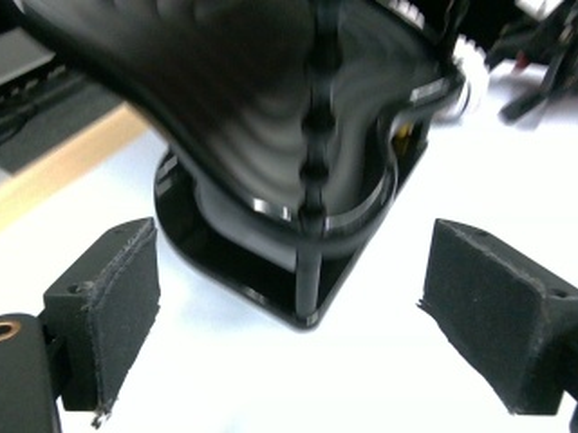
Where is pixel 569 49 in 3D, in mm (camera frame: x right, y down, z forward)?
(297, -178, 439)

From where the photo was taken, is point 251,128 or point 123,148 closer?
point 251,128

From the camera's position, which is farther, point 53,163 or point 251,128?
point 53,163

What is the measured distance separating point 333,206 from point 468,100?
29.8 centimetres

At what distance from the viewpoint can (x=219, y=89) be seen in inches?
9.93

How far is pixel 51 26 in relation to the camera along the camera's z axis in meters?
0.214

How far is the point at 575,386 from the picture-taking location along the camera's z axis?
0.230 ft

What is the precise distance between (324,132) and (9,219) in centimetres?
38.2

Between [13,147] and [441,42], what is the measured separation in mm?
1840

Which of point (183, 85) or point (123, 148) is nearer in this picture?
point (183, 85)

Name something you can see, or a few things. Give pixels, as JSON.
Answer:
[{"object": "rack", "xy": [300, 181]}]

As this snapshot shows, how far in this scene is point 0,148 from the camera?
1602mm

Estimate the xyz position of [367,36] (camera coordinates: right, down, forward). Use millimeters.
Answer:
(71, -163, 362)

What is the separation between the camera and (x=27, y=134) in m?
1.673

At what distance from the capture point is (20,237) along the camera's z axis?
35.9cm

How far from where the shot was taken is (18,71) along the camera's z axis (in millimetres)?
1541

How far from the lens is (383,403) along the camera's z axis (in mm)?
270

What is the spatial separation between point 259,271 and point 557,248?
0.261 metres
